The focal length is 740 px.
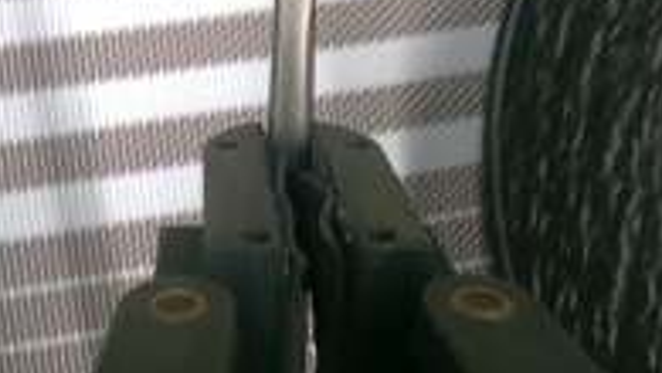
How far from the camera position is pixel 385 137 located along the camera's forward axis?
0.187 m

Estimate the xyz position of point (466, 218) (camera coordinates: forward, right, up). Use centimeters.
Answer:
(19.3, 3.3, -0.8)

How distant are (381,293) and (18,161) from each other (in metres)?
0.117

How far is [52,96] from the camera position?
0.165 m

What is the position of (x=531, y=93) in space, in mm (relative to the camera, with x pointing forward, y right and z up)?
(174, 44, 21)

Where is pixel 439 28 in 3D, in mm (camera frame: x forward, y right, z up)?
(190, 27, 40)

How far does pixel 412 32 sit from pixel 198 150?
0.061 meters

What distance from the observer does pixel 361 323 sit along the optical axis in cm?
7.9

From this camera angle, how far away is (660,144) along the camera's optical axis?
0.634 ft

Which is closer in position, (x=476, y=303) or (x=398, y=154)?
(x=476, y=303)

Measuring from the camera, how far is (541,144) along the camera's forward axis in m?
0.177

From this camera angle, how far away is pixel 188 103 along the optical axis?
0.571ft

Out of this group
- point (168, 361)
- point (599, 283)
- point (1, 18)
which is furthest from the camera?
point (599, 283)

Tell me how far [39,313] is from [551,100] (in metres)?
0.129

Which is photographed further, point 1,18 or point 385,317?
point 1,18

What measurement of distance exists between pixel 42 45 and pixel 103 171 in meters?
0.033

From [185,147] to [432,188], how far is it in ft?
0.206

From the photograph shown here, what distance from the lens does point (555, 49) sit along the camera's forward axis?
0.176 meters

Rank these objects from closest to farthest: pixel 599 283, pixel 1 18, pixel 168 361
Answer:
pixel 168 361
pixel 1 18
pixel 599 283

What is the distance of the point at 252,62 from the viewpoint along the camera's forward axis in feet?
0.583

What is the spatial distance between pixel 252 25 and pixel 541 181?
0.076 metres

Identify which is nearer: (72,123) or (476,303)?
(476,303)

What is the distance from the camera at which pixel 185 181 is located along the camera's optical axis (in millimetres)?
175
